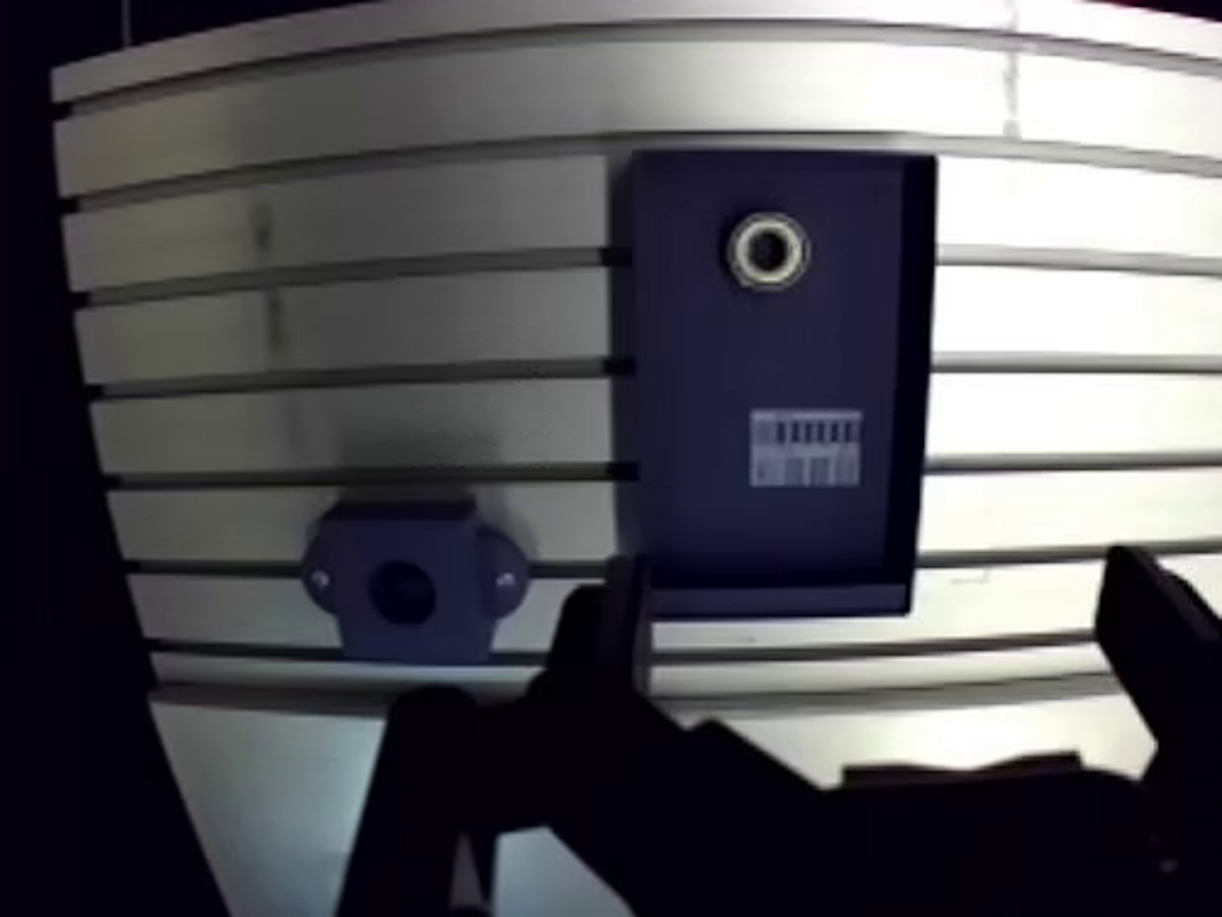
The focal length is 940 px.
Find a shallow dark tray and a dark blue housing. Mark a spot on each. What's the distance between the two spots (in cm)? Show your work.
Shallow dark tray: at (771, 525), depth ≈ 44.0 cm
Dark blue housing: at (410, 586), depth ≈ 44.4 cm
Offset in the image plane ≈ 17.9 cm
Depth offset = 44.4 - 44.0 = 0.4 cm
Straight-line distance = sqrt(offset in the image plane^2 + depth offset^2) = sqrt(17.9^2 + 0.4^2) = 17.9 cm
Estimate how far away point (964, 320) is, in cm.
41.6
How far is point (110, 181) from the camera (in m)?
0.380
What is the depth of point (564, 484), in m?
0.438
